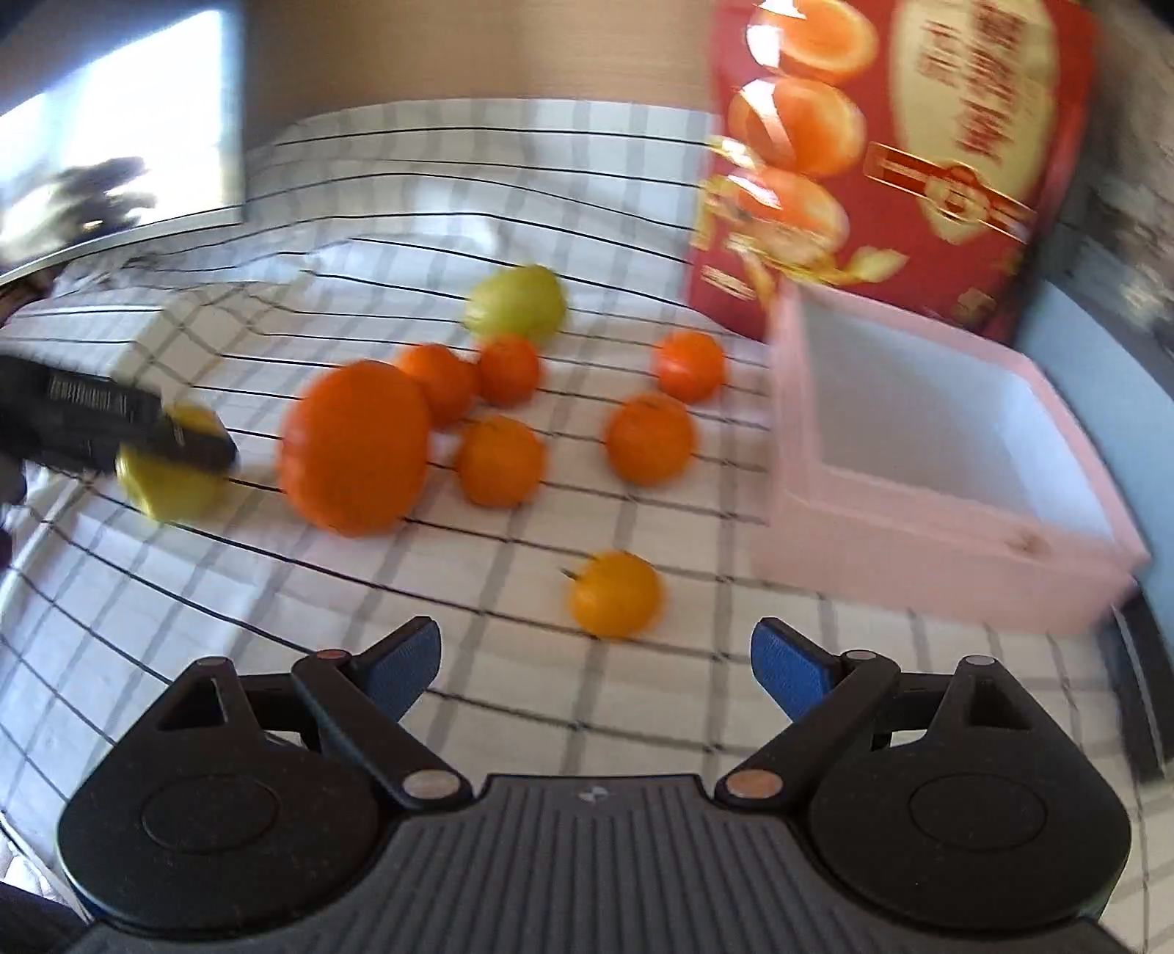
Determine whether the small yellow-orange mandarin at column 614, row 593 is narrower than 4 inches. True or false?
True.
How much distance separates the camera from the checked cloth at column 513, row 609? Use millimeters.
The camera is 217 millimeters from the checked cloth at column 513, row 609.
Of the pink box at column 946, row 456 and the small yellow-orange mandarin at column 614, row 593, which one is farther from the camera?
I think the pink box.
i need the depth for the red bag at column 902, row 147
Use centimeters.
Maybe 25.3 centimeters.
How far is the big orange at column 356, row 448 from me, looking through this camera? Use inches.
Approximately 8.1 inches.
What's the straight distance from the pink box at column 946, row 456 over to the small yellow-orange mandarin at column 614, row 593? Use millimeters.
Looks like 256 millimeters.
